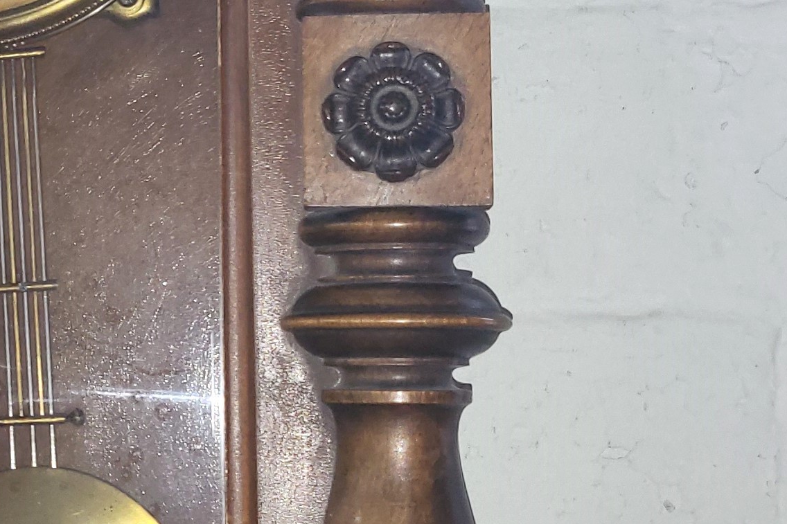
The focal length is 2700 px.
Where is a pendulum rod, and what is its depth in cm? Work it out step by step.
Location: (23, 268)
Endpoints: (13, 60), (34, 466)
Apparent size = √((34 − 13)² + (466 − 60)²) = 407 px
Physical size ≈ 14.3 cm
Depth = focal length × physical size / apparent size = 2700 × 14.3 / 407 = 94.9 cm
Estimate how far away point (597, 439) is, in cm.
103.1
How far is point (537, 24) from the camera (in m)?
1.051
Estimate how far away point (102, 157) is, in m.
0.949
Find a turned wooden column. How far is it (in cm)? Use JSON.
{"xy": [388, 265], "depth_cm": 88.3}
